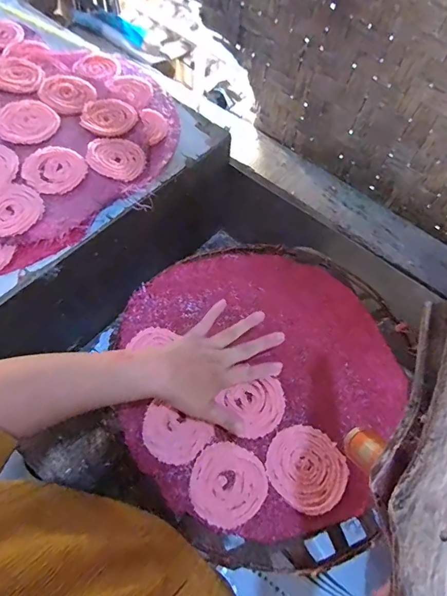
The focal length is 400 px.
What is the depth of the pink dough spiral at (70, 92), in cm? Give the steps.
Edge pixels: (37, 94), (97, 94)
Physical size ≈ 9.7 cm
Size in pixels = 97 − 37 = 60 px
Depth = focal length × physical size / size in pixels = 400 × 9.7 / 60 = 64.7 cm
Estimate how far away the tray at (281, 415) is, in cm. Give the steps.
Edge pixels: (266, 245), (266, 570)
Physical size ≈ 39.7 cm
Size in pixels = 570 − 245 = 325 px
Depth = focal length × physical size / size in pixels = 400 × 39.7 / 325 = 48.9 cm
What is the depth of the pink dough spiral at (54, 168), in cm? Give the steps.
Edge pixels: (20, 171), (88, 170)
Physical size ≈ 9.5 cm
Size in pixels = √((88 − 20)² + (171 − 170)²) = 68 px
Depth = focal length × physical size / size in pixels = 400 × 9.5 / 68 = 55.9 cm
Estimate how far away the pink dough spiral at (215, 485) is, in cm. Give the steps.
Edge pixels: (228, 442), (229, 531)
Physical size ≈ 9.3 cm
Size in pixels = √((229 − 228)² + (531 − 442)²) = 89 px
Depth = focal length × physical size / size in pixels = 400 × 9.3 / 89 = 41.8 cm
